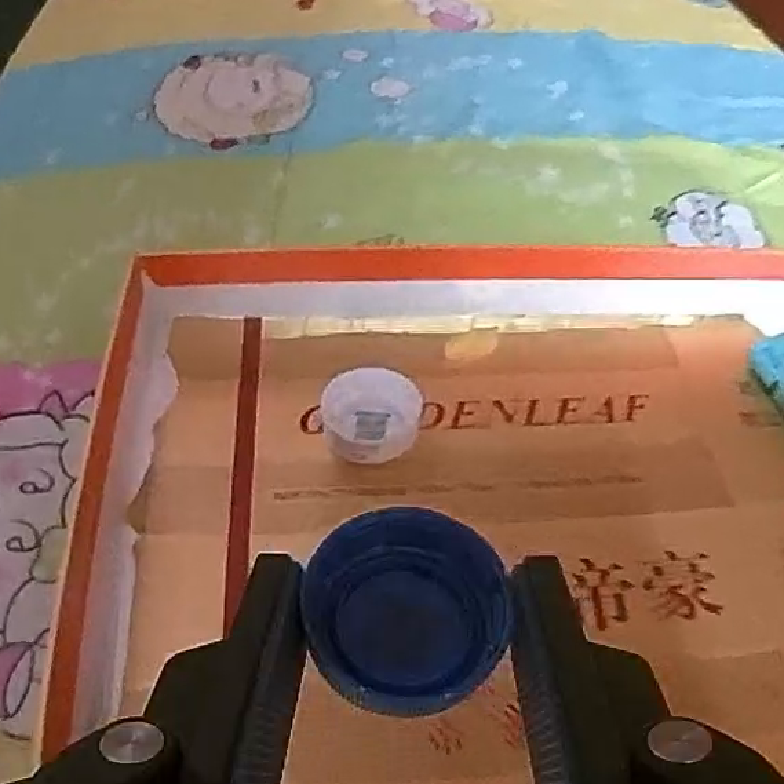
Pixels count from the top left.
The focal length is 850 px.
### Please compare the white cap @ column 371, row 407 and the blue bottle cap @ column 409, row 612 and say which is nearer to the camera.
The blue bottle cap

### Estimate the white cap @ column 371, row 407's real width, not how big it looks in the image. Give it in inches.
1.2 in

